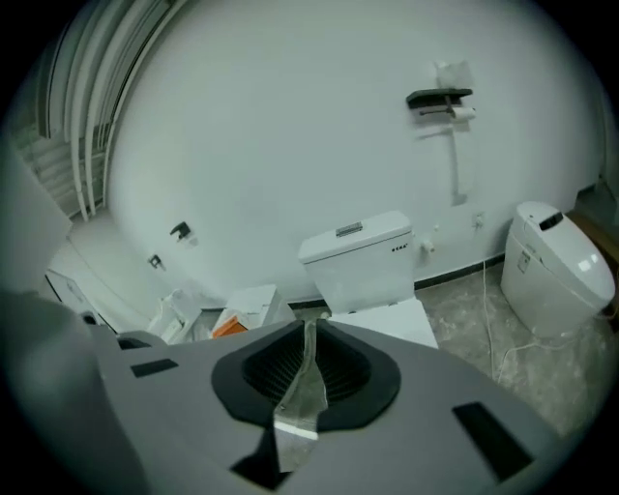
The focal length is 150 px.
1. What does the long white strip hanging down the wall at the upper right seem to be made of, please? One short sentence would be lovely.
It seems to be made of thin paper.
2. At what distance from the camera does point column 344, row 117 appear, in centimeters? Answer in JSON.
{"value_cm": 48.0}
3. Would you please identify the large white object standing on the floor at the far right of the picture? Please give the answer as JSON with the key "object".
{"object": "toilet"}
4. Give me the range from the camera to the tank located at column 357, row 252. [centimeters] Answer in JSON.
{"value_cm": 42.4}
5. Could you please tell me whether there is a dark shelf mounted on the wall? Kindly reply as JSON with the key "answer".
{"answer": "yes"}
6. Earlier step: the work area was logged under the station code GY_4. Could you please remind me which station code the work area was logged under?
Station code GY_4
